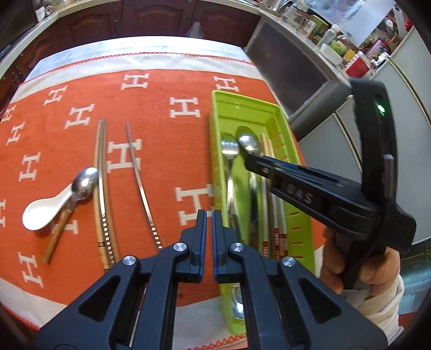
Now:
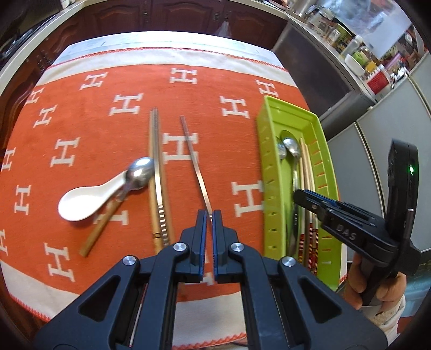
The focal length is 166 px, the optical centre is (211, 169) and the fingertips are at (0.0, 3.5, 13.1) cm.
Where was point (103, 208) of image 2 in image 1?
[58, 218]
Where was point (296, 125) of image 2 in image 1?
[257, 119]
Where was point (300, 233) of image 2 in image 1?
[263, 240]
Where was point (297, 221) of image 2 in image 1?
[256, 227]
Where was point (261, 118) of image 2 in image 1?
[211, 115]
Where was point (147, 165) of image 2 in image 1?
[92, 176]
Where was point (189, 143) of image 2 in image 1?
[132, 150]
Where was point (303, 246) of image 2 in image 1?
[267, 254]
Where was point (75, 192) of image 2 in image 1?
[36, 204]
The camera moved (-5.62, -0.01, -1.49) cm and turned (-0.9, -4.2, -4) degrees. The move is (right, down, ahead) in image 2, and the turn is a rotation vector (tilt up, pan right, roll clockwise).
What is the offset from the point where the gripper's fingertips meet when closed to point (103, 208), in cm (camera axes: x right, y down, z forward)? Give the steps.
Same point in image 1: (58, 218)
Lens distortion: too large to triangulate
Depth by eye ≈ 16.1 cm
Right of the camera ≈ -12.7 cm
Down from the camera ≈ 4.7 cm
From the fingertips = (right, down, depth) - fingertips = (-12.7, 4.7, 16.1) - (0.0, 3.5, 13.1) = (-12.7, 1.2, 3.0) cm
Between the fingers? no
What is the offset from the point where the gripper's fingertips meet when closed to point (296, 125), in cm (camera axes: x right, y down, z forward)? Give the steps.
Same point in image 1: (257, 119)
Lens distortion: too large to triangulate
Depth by eye ≈ 27.3 cm
Right of the camera ≈ 15.9 cm
Down from the camera ≈ -8.2 cm
From the fingertips = (right, down, depth) - fingertips = (15.9, -8.2, 27.3) - (0.0, 3.5, 13.1) = (15.9, -11.7, 14.2) cm
Between the fingers? no
